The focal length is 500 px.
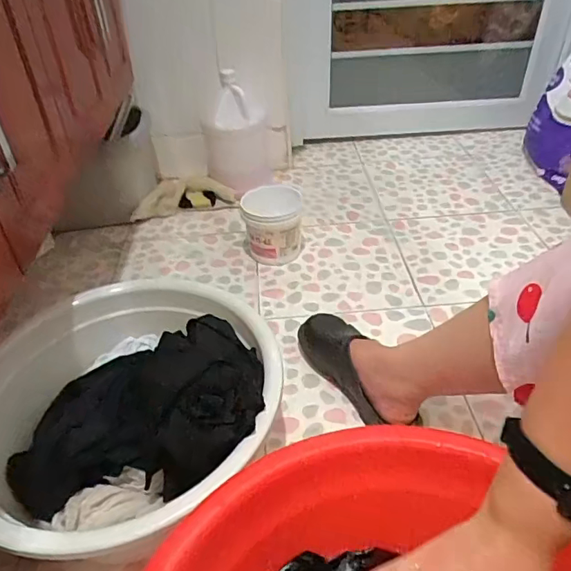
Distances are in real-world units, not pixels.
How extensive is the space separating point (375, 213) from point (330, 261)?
203 millimetres

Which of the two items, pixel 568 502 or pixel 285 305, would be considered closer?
pixel 568 502

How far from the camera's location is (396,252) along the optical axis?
3.370ft

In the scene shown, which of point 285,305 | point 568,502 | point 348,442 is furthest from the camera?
point 285,305

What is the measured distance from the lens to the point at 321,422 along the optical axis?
28.88 inches

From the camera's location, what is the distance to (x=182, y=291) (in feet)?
2.415

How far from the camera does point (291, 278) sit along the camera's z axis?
0.994 m

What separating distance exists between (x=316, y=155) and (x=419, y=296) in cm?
62.3

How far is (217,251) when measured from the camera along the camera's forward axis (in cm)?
107.8

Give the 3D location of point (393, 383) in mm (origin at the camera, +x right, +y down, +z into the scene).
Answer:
(149, 135, 685)

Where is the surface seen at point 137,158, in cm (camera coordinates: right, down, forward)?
(-35.8, -30.7, 120.4)

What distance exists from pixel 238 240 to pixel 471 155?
675mm

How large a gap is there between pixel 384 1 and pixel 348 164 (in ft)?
1.342

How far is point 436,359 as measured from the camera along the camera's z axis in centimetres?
64.5

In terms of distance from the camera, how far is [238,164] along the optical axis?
1336mm

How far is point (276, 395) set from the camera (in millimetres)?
571

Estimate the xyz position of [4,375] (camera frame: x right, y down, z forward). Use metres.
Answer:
(-0.403, 0.129, 0.715)

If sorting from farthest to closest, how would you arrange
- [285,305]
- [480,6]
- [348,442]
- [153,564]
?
[480,6], [285,305], [348,442], [153,564]

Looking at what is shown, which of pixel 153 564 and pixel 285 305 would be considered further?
pixel 285 305

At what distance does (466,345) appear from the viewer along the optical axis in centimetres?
61.9

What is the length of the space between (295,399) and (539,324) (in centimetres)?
38.1

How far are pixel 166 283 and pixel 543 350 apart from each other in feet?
1.639

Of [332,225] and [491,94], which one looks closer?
[332,225]
